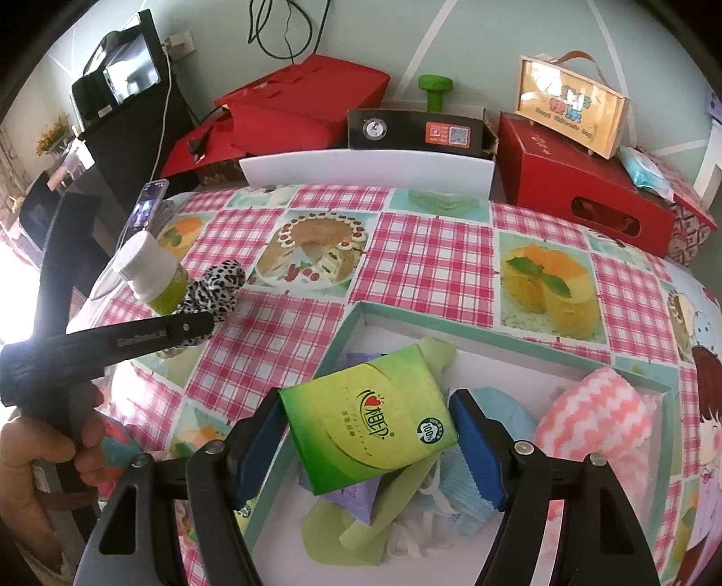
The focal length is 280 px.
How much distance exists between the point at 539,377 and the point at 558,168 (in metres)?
0.308

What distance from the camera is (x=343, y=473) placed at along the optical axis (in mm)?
93

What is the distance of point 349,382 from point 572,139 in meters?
0.523

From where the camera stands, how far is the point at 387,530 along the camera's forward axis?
125 mm

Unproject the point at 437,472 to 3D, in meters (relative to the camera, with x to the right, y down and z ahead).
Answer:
(0.040, 0.087, 0.136)

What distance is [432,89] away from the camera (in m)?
0.393

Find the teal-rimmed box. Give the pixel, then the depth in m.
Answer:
(498, 344), 0.178 m

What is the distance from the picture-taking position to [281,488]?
0.153 meters

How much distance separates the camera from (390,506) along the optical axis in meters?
0.129

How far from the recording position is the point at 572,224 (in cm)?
26.0

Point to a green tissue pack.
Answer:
(370,424)

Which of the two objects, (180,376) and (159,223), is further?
(159,223)

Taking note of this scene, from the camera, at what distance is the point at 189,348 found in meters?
0.235

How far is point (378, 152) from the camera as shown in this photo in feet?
1.053

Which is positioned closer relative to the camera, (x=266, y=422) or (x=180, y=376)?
(x=266, y=422)

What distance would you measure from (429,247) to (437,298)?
61mm

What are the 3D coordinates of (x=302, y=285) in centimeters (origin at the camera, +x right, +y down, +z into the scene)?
(-5.9, -3.0, 25.3)

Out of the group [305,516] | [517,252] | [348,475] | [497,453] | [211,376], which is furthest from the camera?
[517,252]

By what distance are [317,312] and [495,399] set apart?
15.6 centimetres

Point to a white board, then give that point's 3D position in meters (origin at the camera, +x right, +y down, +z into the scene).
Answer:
(366, 167), at (0.000, -0.207, 0.341)

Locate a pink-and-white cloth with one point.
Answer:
[596,419]
